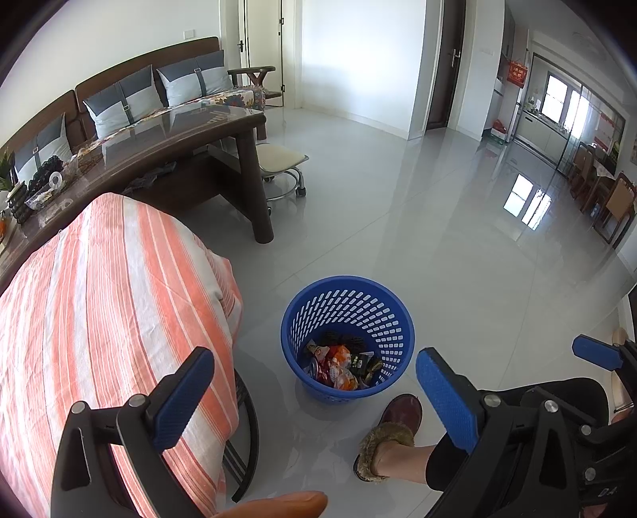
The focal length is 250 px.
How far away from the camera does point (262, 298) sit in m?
0.76

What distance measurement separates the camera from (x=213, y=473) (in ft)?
0.42

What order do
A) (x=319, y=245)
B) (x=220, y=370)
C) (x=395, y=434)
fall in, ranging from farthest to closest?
1. (x=319, y=245)
2. (x=395, y=434)
3. (x=220, y=370)

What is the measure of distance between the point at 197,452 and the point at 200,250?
0.22 metres

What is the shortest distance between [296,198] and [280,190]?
98mm

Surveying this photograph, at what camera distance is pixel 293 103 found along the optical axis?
2.35 metres

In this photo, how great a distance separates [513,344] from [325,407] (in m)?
0.72

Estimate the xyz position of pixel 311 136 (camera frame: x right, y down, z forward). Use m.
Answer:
(-0.026, -1.090, 1.699)

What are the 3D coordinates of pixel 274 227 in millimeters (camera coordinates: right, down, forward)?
(-165, -196, 978)

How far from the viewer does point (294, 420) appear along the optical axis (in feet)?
1.78

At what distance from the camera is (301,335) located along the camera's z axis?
56.6 cm

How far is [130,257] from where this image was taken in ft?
0.81

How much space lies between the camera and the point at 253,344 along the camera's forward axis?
666 mm

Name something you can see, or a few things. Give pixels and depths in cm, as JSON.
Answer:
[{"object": "fur-trimmed maroon slipper", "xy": [393, 425], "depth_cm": 44.5}, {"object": "wheeled stool", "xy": [281, 157], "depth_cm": 94.8}, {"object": "blue perforated waste basket", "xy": [289, 334], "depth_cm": 45.3}, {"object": "dark coffee table", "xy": [159, 135], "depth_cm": 53.3}, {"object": "orange-and-white striped cloth", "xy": [112, 298], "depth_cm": 21.1}]

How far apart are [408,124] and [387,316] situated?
191.3 centimetres

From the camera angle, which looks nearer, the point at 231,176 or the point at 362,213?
the point at 231,176

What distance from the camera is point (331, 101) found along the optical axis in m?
2.06

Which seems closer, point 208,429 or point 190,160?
point 208,429
